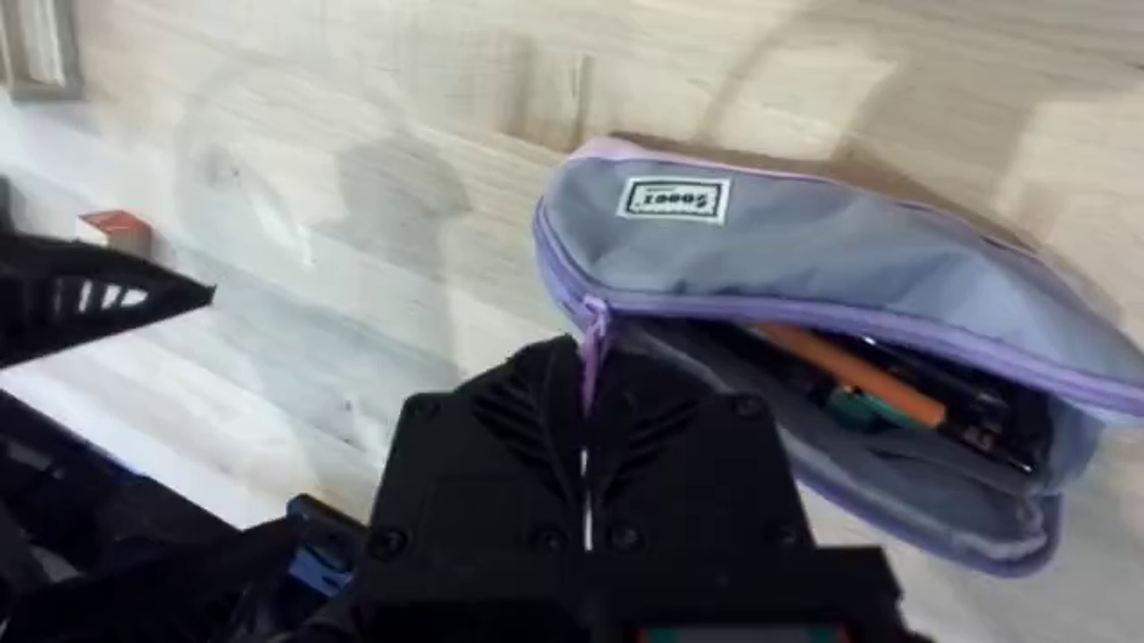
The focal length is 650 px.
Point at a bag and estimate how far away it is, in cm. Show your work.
Pixel: (689, 242)
Edge pixels: (538, 209), (1093, 449)
Size in the image = √((1093 - 538)² + (449 - 209)²) = 605 px
Actual size ≈ 21.5 cm
Distance = focal length · actual size / size in the image = 650 · 21.5 / 605 = 23.1 cm
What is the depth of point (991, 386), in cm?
24.2
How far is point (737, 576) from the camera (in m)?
0.099
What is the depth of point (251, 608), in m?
0.252
